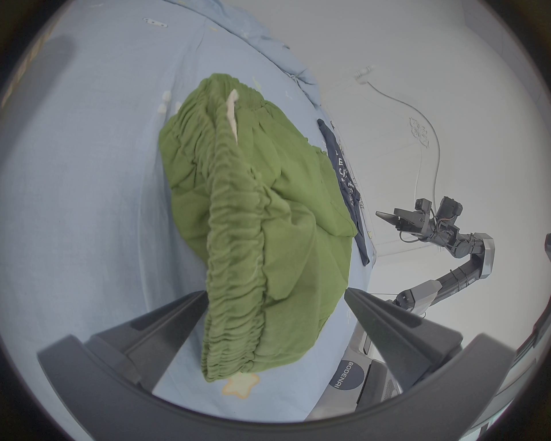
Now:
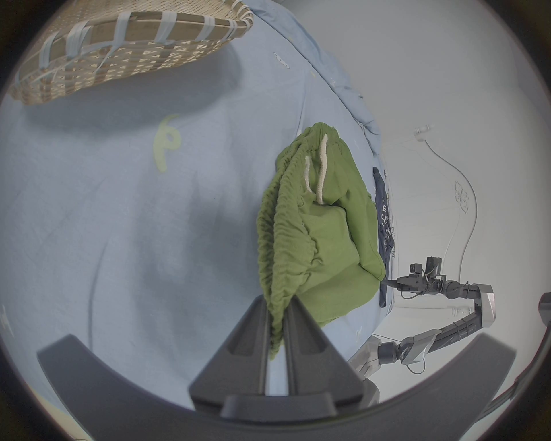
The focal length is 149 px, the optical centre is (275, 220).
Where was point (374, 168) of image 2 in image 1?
[319, 120]
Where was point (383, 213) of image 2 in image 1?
[340, 167]
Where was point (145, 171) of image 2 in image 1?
out of view
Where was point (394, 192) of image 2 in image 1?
[346, 142]
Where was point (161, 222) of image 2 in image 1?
out of view
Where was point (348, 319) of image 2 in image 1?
[332, 313]
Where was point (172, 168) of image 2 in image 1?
out of view
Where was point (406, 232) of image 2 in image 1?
[368, 179]
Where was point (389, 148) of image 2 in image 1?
[330, 98]
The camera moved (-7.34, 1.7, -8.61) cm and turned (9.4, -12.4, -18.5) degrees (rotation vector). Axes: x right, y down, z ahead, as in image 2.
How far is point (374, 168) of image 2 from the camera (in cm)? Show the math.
Same point in image 1: (319, 120)
Lens distortion: too large to triangulate
Estimated depth ≈ 64.8 cm
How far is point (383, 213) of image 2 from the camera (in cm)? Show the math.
Same point in image 1: (340, 167)
Lens distortion: too large to triangulate
Estimated depth ≈ 62.6 cm
